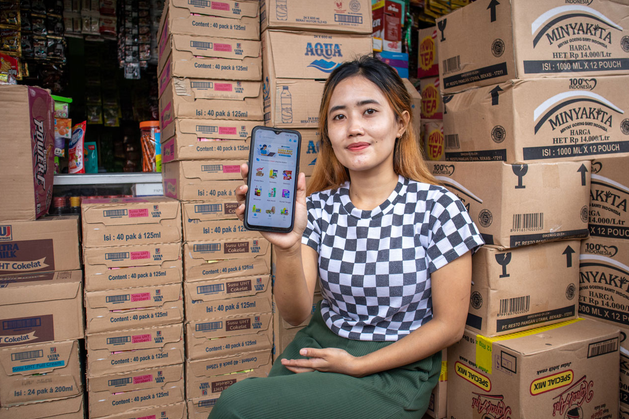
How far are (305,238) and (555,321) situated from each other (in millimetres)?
774

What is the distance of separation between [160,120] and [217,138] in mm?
547

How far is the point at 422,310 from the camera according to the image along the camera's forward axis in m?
1.09

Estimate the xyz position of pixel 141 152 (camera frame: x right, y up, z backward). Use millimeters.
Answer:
(-1089, 359, -2640)

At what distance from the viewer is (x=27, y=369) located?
1.52m

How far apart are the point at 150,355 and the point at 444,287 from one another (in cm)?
122

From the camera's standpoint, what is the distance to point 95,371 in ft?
5.23

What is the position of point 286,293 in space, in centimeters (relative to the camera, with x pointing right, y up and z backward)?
(-7, -21, -105)

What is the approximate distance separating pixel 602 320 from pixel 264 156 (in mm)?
1078

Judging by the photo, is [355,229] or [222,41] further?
[222,41]

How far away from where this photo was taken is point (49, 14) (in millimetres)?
2308

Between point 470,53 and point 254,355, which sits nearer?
point 470,53

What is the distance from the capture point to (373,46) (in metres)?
2.28

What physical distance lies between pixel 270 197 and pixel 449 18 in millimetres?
884

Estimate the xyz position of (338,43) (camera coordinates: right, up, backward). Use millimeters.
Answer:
(97, 674, -1693)

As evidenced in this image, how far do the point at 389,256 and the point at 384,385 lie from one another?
1.02ft

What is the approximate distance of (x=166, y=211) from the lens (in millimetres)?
1660

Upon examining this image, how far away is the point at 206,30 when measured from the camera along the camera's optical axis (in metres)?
1.68

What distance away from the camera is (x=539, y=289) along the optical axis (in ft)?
3.84

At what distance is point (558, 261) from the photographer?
3.95ft

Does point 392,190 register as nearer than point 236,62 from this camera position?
Yes
